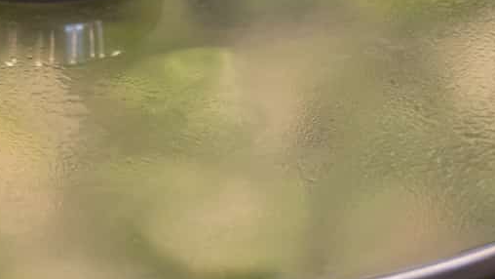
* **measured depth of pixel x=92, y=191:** 492 millimeters.
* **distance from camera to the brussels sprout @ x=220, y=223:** 485 millimeters.
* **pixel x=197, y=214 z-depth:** 488 millimeters.
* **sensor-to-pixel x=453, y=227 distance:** 486 millimeters.
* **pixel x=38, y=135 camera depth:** 505 millimeters.
